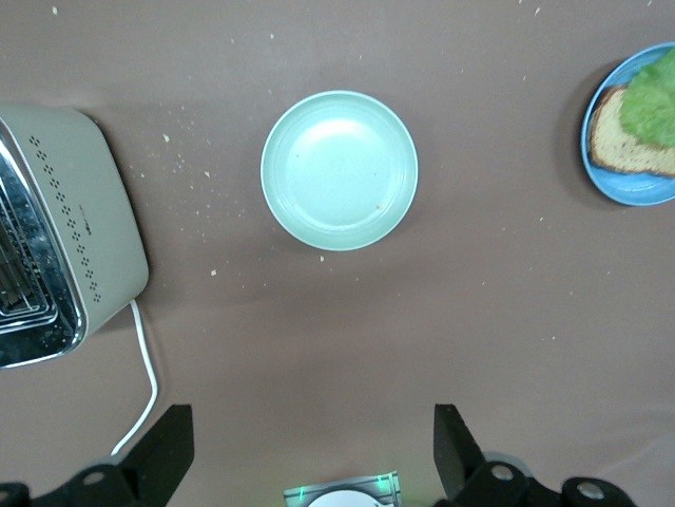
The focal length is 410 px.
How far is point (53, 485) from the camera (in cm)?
65.6
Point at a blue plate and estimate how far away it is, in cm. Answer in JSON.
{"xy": [339, 168], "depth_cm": 53.2}
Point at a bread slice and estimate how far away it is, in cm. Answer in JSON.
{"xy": [617, 150], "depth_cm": 52.3}
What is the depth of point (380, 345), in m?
0.614
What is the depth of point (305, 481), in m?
0.681
